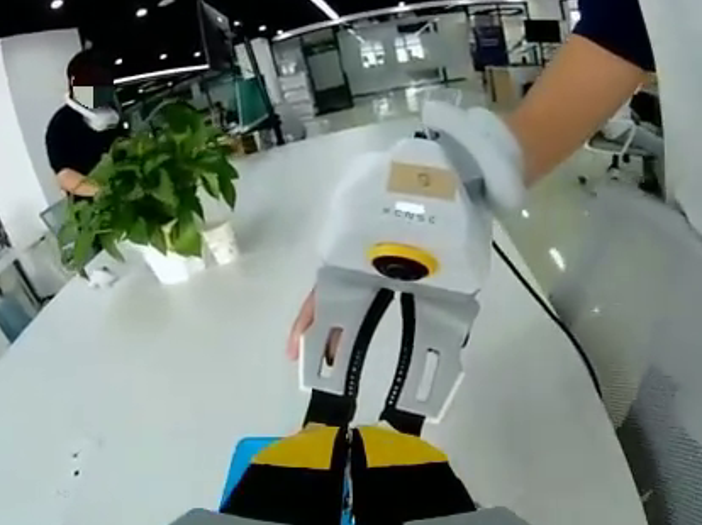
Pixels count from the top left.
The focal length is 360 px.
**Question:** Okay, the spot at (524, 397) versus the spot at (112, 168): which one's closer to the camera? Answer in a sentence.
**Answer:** The nearer one is the spot at (524, 397).

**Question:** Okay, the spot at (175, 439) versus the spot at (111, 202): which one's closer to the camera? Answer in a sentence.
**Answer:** The nearer one is the spot at (175, 439).

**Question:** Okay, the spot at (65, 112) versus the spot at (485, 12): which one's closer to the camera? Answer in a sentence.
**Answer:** The nearer one is the spot at (65, 112).

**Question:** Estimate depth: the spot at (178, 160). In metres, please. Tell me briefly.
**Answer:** About 0.540 meters from the camera.

